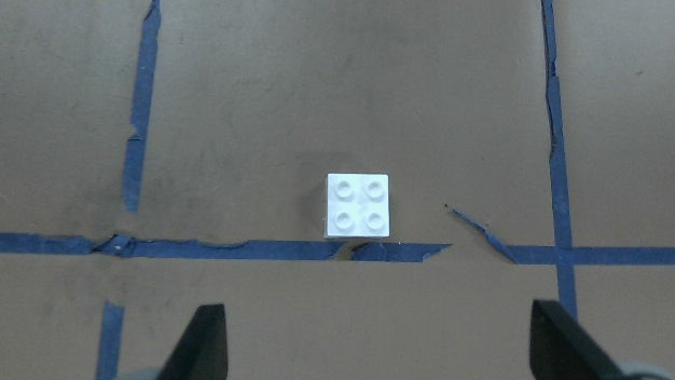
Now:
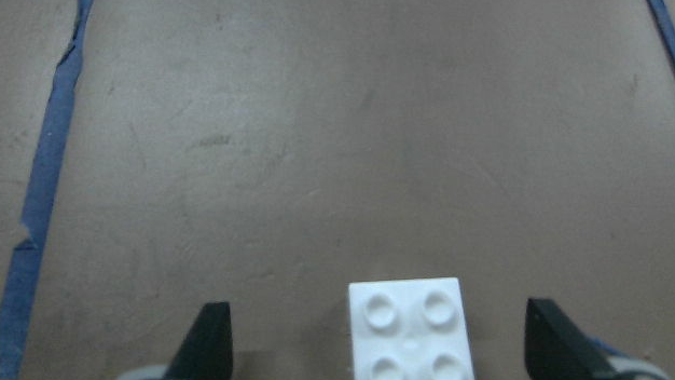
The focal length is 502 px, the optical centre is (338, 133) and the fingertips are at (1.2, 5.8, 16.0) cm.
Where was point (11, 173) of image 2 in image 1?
[121, 92]
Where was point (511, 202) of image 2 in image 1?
[427, 133]
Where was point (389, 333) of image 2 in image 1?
[347, 201]
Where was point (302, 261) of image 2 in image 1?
[301, 159]
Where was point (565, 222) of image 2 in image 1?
[457, 147]
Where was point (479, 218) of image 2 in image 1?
[407, 141]
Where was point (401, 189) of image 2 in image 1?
[363, 120]
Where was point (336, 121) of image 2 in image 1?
[327, 74]
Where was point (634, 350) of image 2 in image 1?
[480, 220]
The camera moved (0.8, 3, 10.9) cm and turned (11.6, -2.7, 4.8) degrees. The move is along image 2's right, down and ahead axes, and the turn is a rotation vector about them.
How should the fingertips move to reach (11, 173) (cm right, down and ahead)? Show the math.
Match in image 1: (121, 92)
Lens distortion: small
With the camera's turn undone = (121, 92) rotated by (-11.6, 2.7, -4.8) degrees = (149, 211)
Shift in x = 149 - 11 = 138 px
Pixels from centre = 149 - 338 = -189 px
Depth = (focal length * move right - pixels from centre * move ahead) / shift = (502 * 0.8 - (-189) * 10.9) / 138 = (401.6 - (-2060.1)) / 138 = 2461.7 / 138 = 17.8 cm
Right of the camera = (x - centre x) * depth / focal length = (11 - 338) * 17.8 / 502 = -11.6 cm
Down from the camera = (y - centre y) * depth / focal length = (173 - 133) * 17.8 / 502 = 1.4 cm
Offset = (right, down, depth) - fingertips = (-11.6, 1.4, 17.8) - (1.2, 5.8, 16.0) = (-12.8, -4.4, 1.8) cm
If I closed now, would that point be between the fingertips? no
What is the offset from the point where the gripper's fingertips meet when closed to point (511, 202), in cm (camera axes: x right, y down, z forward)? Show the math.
Match in image 1: (427, 133)
Lens distortion: small
With the camera's turn undone = (427, 133) rotated by (-11.6, 2.7, -4.8) degrees = (458, 228)
Shift in x = 458 - 511 = -53 px
Pixels from centre = 458 - 338 = 120 px
Depth = (focal length * move right - pixels from centre * move ahead) / shift = (502 * 0.8 - 120 * 10.9) / (-53) = (401.6 - 1308) / (-53) = -906.4 / (-53) = 17.1 cm
Right of the camera = (x - centre x) * depth / focal length = (511 - 338) * 17.1 / 502 = 5.9 cm
Down from the camera = (y - centre y) * depth / focal length = (202 - 133) * 17.1 / 502 = 2.4 cm
Offset = (right, down, depth) - fingertips = (5.9, 2.4, 17.1) - (1.2, 5.8, 16.0) = (4.7, -3.4, 1.1) cm
If I closed now, would that point be between the fingertips? no
